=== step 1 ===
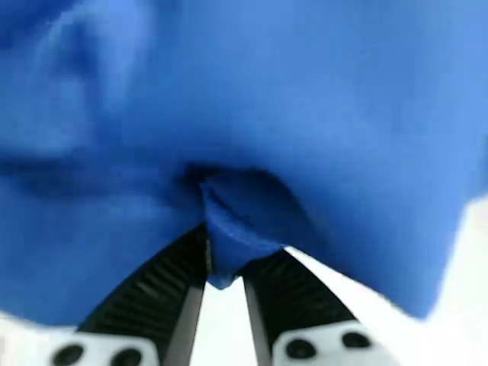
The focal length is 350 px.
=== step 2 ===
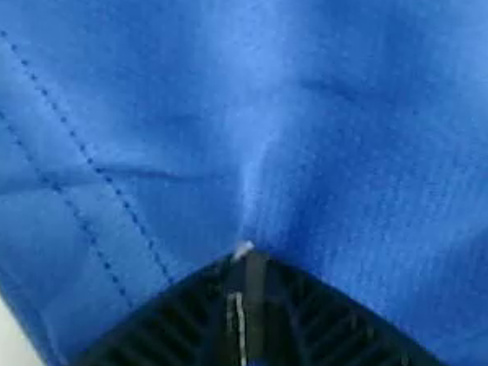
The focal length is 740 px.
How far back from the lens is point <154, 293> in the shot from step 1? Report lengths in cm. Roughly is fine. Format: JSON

{"result_cm": 9}

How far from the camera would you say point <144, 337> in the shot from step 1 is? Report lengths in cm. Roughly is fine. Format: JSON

{"result_cm": 8}

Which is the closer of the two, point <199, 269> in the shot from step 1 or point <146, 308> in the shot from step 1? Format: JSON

{"result": "point <146, 308> in the shot from step 1"}

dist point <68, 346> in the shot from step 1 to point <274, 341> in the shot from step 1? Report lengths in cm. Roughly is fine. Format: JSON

{"result_cm": 4}

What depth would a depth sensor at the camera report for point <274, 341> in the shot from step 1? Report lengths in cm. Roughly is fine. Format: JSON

{"result_cm": 8}

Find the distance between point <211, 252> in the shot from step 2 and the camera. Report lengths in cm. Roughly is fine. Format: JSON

{"result_cm": 13}

